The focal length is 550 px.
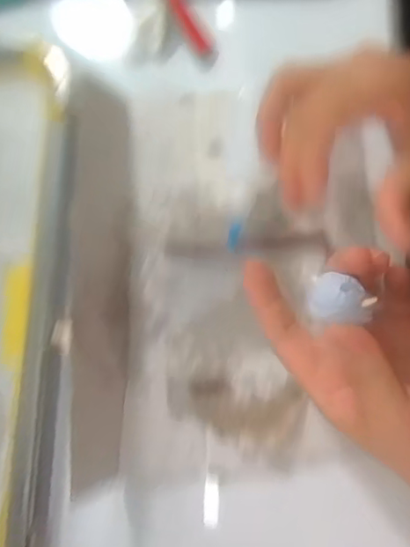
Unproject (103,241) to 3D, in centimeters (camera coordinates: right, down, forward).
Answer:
(-5.7, -2.0, 33.5)

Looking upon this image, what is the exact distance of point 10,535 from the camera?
1.112 ft

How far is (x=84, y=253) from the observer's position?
0.331 metres

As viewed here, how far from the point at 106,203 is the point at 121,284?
48 millimetres

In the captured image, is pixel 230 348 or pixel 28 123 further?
pixel 28 123

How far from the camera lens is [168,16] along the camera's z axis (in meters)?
0.365

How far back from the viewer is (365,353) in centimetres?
23.9

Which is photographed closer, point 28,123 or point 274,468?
point 274,468

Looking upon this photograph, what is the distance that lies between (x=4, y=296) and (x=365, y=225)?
0.765 ft

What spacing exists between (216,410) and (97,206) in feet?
0.451

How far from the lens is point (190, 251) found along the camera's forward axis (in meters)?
0.345

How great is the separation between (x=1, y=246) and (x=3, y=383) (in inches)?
3.36

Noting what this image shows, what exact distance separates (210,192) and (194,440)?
0.147 m

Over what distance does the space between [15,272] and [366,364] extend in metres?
0.239

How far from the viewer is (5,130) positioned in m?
0.382

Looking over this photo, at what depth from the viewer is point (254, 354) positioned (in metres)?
0.336

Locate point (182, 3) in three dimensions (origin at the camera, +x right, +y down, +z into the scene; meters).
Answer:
(-0.016, -0.191, 0.370)

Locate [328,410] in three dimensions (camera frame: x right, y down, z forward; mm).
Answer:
(61, 64, 270)

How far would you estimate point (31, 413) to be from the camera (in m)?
0.351

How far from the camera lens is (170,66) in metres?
0.369
